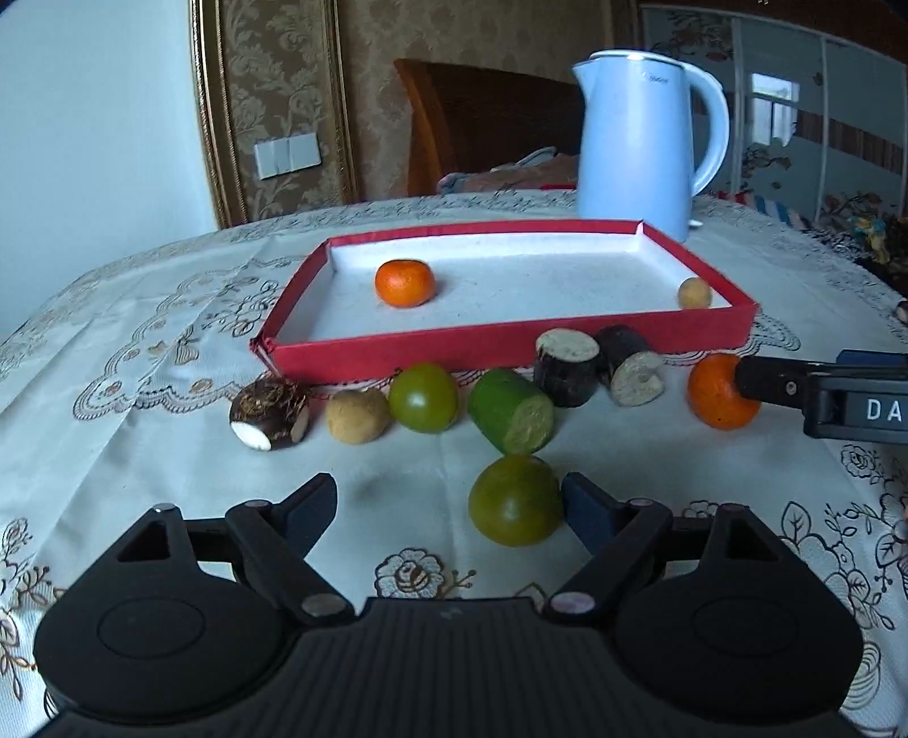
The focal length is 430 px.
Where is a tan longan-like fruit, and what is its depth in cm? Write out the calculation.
Position in the image: (358, 414)
Edge pixels: (326, 425), (389, 405)
Size in pixels = sqrt((389 - 326)^2 + (425 - 405)^2) = 66 px
Real size: about 3.1 cm
Distance = focal length * real size / size in pixels = 430 * 3.1 / 66 = 20.2 cm
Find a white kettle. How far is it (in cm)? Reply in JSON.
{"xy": [642, 136], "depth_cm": 38.3}
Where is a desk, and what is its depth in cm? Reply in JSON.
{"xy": [142, 318], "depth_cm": 35.9}
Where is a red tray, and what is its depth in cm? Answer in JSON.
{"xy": [511, 346], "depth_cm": 23.0}
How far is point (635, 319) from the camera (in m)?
0.23
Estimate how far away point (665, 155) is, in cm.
39.0
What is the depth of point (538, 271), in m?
0.35
